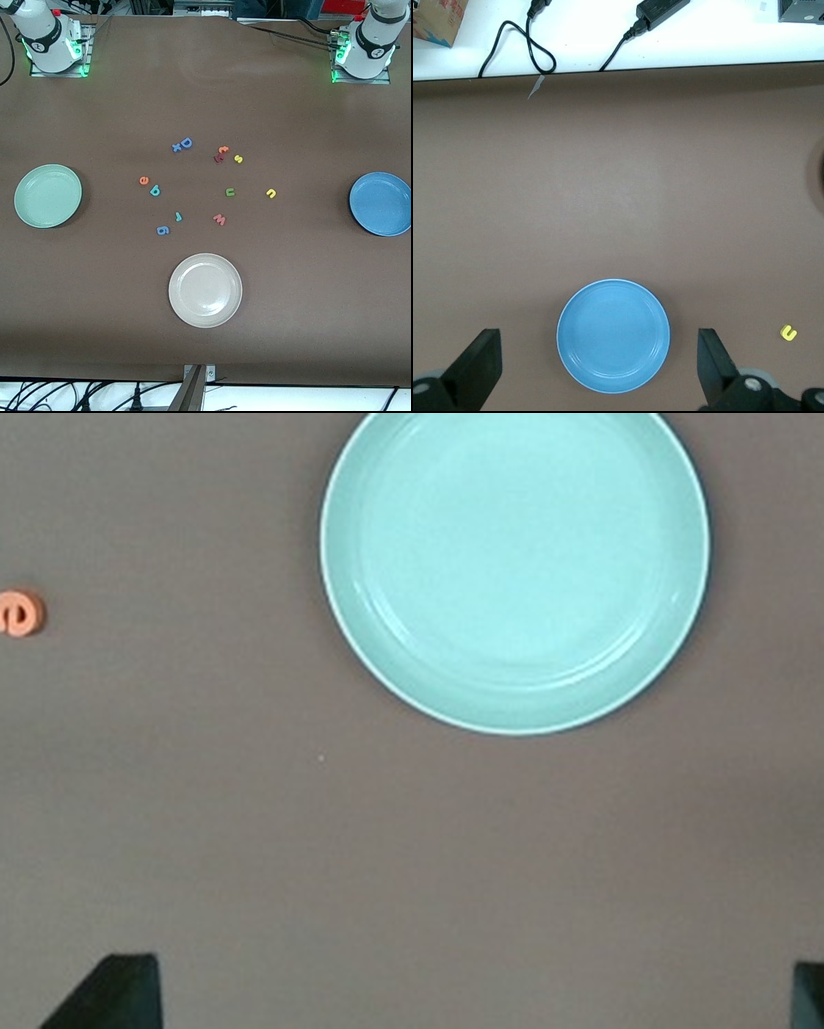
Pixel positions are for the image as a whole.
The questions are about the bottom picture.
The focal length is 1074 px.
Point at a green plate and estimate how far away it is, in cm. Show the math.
Location: (515, 538)
Edges: (319, 542), (712, 542)
Apparent size = 712 - 319 = 393 px
Real size: about 20.1 cm
Depth = focal length * real size / apparent size = 1074 * 20.1 / 393 = 54.9 cm
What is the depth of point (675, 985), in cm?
62.5
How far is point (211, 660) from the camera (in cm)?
59.3
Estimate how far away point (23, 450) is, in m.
0.570
